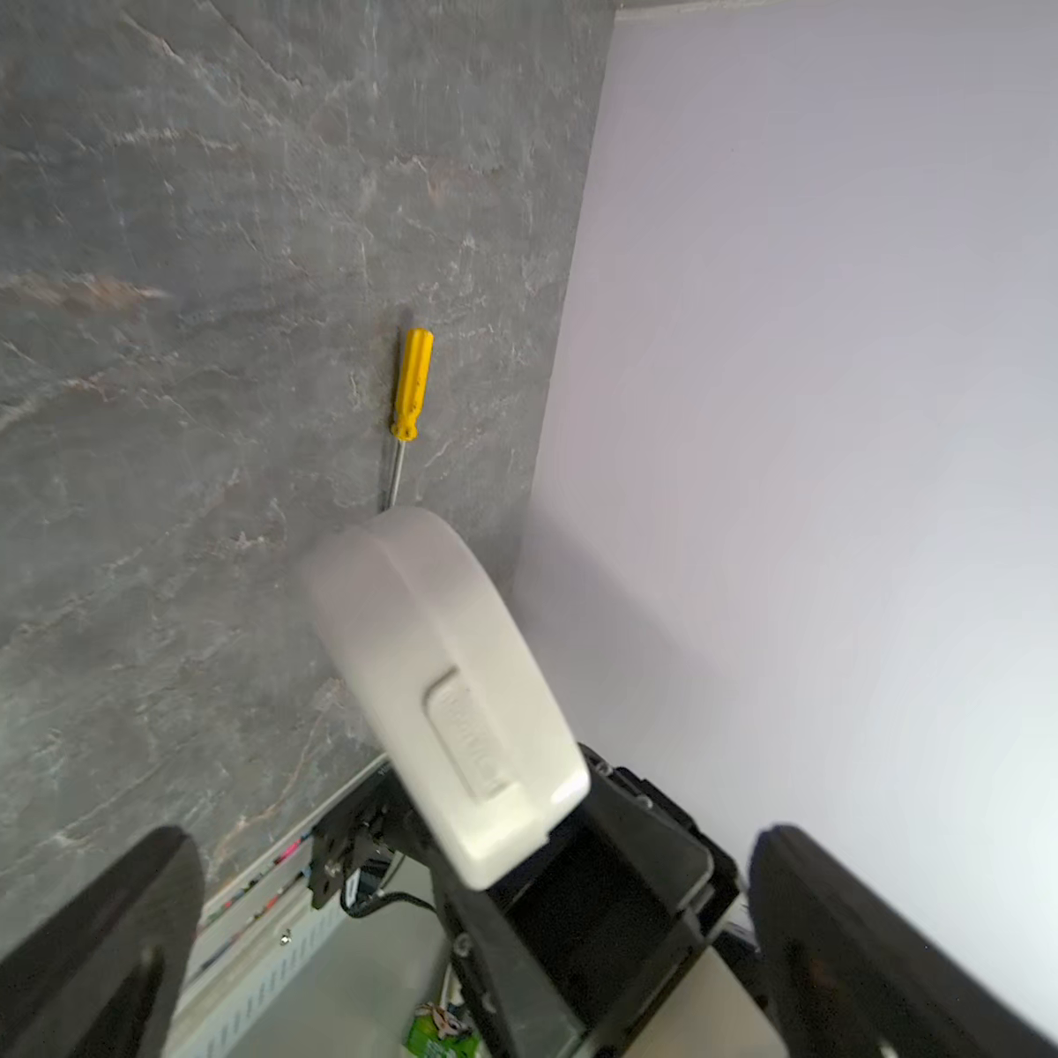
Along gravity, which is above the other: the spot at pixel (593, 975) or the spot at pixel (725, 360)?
The spot at pixel (593, 975) is higher.
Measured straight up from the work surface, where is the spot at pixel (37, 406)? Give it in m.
It's 0.000 m up.
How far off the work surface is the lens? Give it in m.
It's 0.216 m up.
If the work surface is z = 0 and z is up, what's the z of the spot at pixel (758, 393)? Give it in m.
Its height is 0.213 m.
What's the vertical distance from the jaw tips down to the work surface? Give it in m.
I'd estimate 0.190 m.
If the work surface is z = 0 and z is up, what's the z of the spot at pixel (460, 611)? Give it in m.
It's 0.169 m up.
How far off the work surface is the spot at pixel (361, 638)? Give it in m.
It's 0.153 m up.
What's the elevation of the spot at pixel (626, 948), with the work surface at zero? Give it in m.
Its height is 0.216 m.
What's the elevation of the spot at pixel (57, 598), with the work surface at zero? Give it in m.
Its height is 0.000 m.
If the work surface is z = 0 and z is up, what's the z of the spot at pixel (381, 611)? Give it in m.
It's 0.155 m up.
